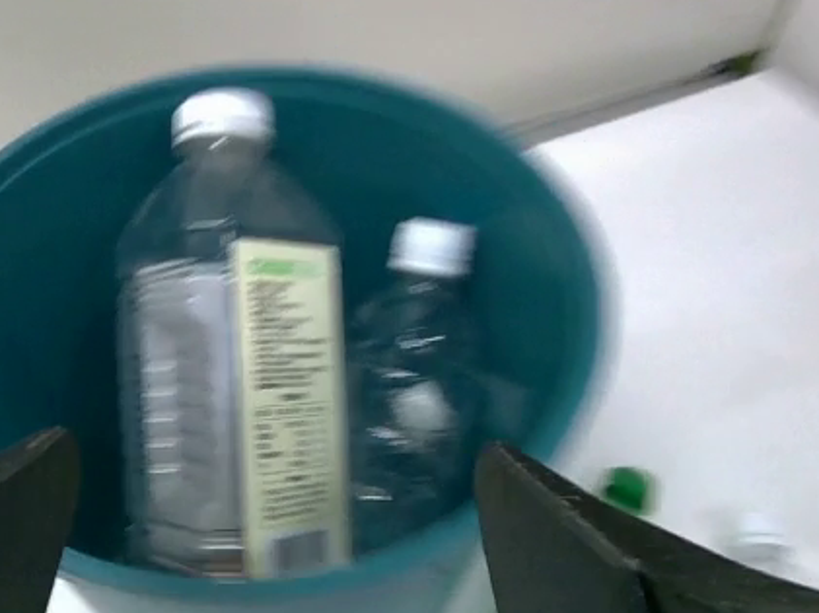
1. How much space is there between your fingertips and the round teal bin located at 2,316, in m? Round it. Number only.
0.20
